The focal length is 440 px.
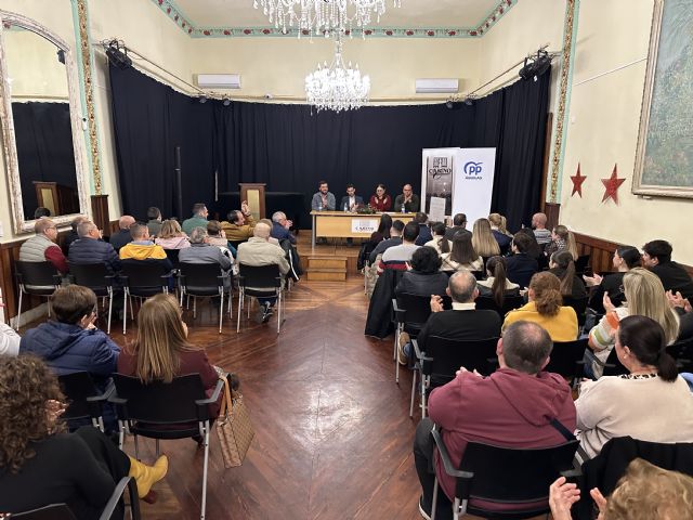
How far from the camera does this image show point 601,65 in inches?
226

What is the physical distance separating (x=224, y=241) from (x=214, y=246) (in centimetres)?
54

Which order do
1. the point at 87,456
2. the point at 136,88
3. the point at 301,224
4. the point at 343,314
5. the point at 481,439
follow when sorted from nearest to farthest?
the point at 87,456 < the point at 481,439 < the point at 343,314 < the point at 136,88 < the point at 301,224

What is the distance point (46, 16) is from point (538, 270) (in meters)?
6.55

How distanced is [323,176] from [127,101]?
17.6 feet

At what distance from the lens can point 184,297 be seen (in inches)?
245

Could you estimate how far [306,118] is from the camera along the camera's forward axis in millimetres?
11297

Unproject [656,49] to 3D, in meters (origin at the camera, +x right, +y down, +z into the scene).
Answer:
(3.23, -2.19, 4.62)

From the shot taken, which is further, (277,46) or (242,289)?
(277,46)

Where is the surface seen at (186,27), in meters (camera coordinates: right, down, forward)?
(-3.65, -5.31, 10.16)

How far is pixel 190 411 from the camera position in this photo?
7.36ft

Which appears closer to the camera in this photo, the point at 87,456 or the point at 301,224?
the point at 87,456

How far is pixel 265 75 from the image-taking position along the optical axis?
10883 millimetres

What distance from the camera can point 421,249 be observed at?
148 inches

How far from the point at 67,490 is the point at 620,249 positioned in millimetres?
4216

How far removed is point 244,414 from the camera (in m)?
2.48

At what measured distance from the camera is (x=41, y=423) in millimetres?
1375

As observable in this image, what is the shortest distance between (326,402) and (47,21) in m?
5.77

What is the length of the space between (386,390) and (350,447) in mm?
863

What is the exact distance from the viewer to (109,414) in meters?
2.42

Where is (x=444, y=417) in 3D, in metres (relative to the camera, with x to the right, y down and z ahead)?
(0.39, 0.63, 1.78)

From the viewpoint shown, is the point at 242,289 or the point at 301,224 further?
the point at 301,224

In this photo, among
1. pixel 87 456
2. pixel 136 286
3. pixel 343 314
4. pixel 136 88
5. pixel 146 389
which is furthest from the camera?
pixel 136 88
